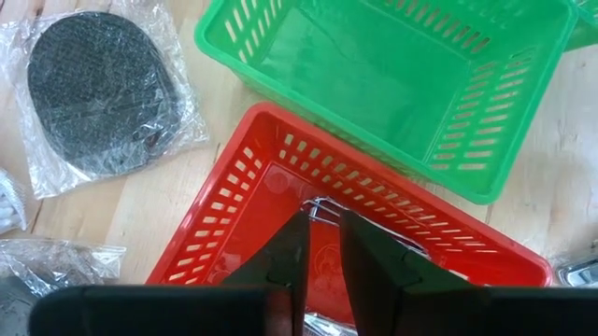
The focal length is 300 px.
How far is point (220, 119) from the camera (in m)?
0.182
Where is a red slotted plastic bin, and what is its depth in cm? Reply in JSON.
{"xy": [285, 164], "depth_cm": 18.0}
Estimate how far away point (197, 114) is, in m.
0.178
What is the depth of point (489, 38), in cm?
18.0
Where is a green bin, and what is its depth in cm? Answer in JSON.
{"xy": [416, 75], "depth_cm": 19.7}
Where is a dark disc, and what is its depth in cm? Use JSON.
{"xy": [103, 92], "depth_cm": 16.8}
